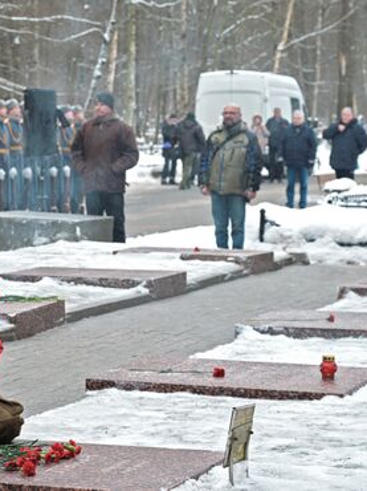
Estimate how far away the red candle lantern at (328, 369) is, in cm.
854.7
